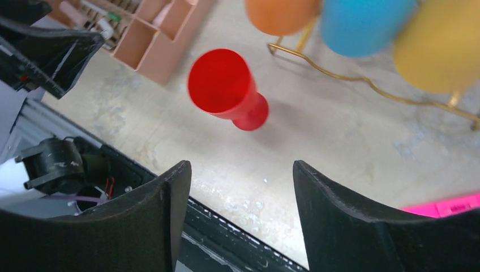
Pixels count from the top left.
| the yellow cup seen at (437, 42) forward offset from the fingertips along the gripper's pointing direction (cm) | 8.9 |
| the compartment organiser seen at (129, 45) forward offset from the fingertips along the gripper's pointing direction (cm) | 33.9 |
| the yellow cup seen at (437, 42) lateral offset from jaws (cm; use signs: + is right) | +14.6 |
